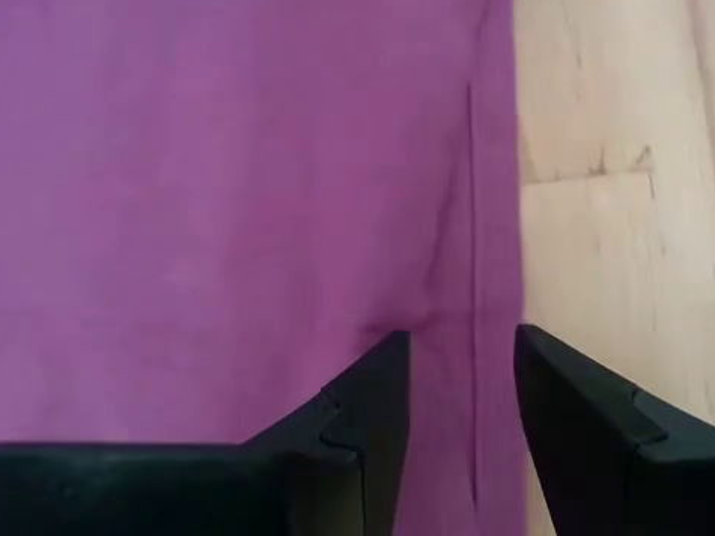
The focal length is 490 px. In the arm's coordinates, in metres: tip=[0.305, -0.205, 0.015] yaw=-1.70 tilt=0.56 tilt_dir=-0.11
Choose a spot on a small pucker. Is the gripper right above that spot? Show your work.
Small pucker: at (414, 318)
Going straight down, the gripper lands at: (460, 358)
Gap right in the picture ≈ -0.012 m
Gap up in the picture ≈ 0.012 m
Picture right, in the arm's axes = (cos(yaw), sin(yaw)) = (cos(-1.70), sin(-1.70)) = (-0.129, -0.992)
Picture up, in the arm's axes = (-sin(yaw), cos(yaw)) = (0.992, -0.129)
Move = gap right · picture right + gap up · picture up = -0.012 · (-0.129, -0.992) + 0.012 · (0.992, -0.129) = (0.013, 0.010) m
New position = tip + move = (0.305, -0.205) + (0.013, 0.010) = (0.318, -0.195) m
Length of the move = √(0.013² + 0.010²) = 0.016 m
Lined up (within 0.02 m)? 0.016 < 0.02, so yes
